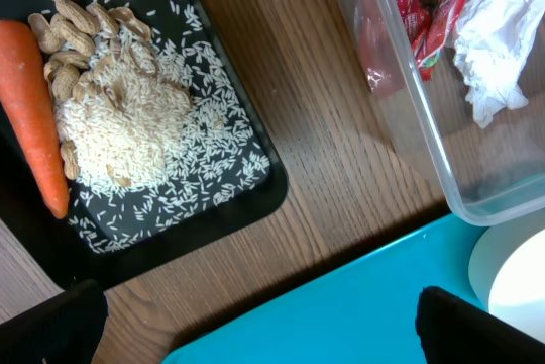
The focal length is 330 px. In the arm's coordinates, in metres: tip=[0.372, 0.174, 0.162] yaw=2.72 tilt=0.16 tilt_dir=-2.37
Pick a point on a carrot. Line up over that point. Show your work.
Carrot: at (13, 60)
Where the gripper would land: (249, 161)
Offset right in the picture ≈ -0.145 m
Offset up in the picture ≈ 0.071 m
Picture right, in the arm's axes = (cos(yaw), sin(yaw)) = (cos(2.72), sin(2.72)) = (-0.912, 0.409)
Picture up, in the arm's axes = (-sin(yaw), cos(yaw)) = (-0.409, -0.912)
Move = offset right · picture right + offset up · picture up = -0.145 · (-0.912, 0.409) + 0.071 · (-0.409, -0.912) = (0.103, -0.124) m
Target = tip + move = (0.372, 0.174) + (0.103, -0.124) = (0.475, 0.050) m
Length of the move = √(0.103² + (-0.124)²) = 0.161 m
Lined up to begin with (within 0.02 m)? 0.161 ≥ 0.02, so no
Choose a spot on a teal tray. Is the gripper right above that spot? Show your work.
Teal tray: at (340, 322)
Where the gripper would land: (249, 161)
Offset right in the picture ≈ 0.083 m
Offset up in the picture ≈ -0.154 m
Picture right, in the arm's axes = (cos(yaw), sin(yaw)) = (cos(2.72), sin(2.72)) = (-0.912, 0.409)
Picture up, in the arm's axes = (-sin(yaw), cos(yaw)) = (-0.409, -0.912)
Move = offset right · picture right + offset up · picture up = 0.083 · (-0.912, 0.409) + (-0.154) · (-0.409, -0.912) = (-0.013, 0.174) m
Target = tip + move = (0.372, 0.174) + (-0.013, 0.174) = (0.359, 0.348) m
Length of the move = √((-0.013)² + 0.174²) = 0.174 m
Lined up (within 0.02 m)? 0.174 ≥ 0.02, so no
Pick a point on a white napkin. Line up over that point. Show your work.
White napkin: at (498, 23)
Where the gripper would land: (249, 161)
Offset right in the picture ≈ 0.154 m
Offset up in the picture ≈ 0.096 m
Picture right, in the arm's axes = (cos(yaw), sin(yaw)) = (cos(2.72), sin(2.72)) = (-0.912, 0.409)
Picture up, in the arm's axes = (-sin(yaw), cos(yaw)) = (-0.409, -0.912)
Move = offset right · picture right + offset up · picture up = 0.154 · (-0.912, 0.409) + 0.096 · (-0.409, -0.912) = (-0.180, -0.025) m
Target = tip + move = (0.372, 0.174) + (-0.180, -0.025) = (0.192, 0.149) m
Length of the move = √((-0.180)² + (-0.025)²) = 0.182 m
Lined up to begin with (within 0.02 m)? 0.182 ≥ 0.02, so no
